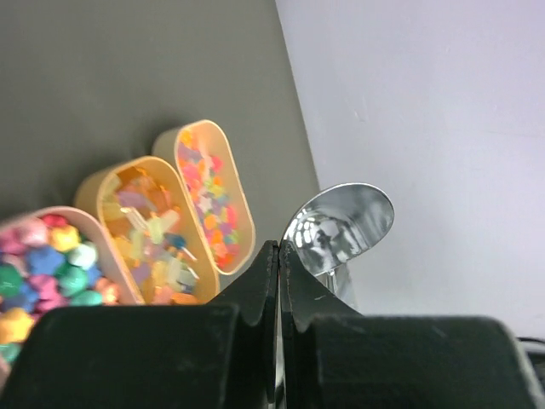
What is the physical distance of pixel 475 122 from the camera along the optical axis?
27.05 inches

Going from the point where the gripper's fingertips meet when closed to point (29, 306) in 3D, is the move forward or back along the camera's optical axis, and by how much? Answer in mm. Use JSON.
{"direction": "forward", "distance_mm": 92}

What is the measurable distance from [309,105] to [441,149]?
0.320 m

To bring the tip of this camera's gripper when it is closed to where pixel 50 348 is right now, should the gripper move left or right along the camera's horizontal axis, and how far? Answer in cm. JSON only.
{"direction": "left", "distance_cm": 2.3}

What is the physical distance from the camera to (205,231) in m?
0.422

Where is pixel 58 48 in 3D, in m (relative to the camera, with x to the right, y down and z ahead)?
(-0.193, -0.139, 0.291)

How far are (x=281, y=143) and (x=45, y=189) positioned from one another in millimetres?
455

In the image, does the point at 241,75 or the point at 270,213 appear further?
the point at 270,213

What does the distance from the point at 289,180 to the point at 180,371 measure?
0.666 meters

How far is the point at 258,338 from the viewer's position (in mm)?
46

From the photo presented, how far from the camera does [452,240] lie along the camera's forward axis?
811 millimetres

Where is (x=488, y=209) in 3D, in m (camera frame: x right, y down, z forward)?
(0.481, 0.009, 0.749)

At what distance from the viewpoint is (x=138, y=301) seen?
30.4 centimetres

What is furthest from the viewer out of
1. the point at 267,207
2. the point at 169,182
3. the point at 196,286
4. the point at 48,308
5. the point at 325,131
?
the point at 325,131

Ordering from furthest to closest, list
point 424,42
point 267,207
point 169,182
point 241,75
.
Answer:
1. point 424,42
2. point 267,207
3. point 241,75
4. point 169,182

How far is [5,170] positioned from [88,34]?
0.510ft

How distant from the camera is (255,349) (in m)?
0.050

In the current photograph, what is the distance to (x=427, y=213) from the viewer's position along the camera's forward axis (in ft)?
2.650

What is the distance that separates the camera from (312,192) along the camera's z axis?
798 millimetres

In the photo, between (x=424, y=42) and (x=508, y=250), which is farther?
(x=508, y=250)

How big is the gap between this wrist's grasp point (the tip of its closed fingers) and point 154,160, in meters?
0.231

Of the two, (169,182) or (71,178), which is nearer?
(71,178)

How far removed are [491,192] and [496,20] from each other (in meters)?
0.344

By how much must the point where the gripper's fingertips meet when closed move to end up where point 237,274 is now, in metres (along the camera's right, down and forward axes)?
(-0.061, 0.086, 0.354)

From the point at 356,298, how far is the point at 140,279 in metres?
0.807

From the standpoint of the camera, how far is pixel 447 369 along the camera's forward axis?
0.098 feet

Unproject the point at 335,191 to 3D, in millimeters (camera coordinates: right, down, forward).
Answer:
(29, -7, 163)
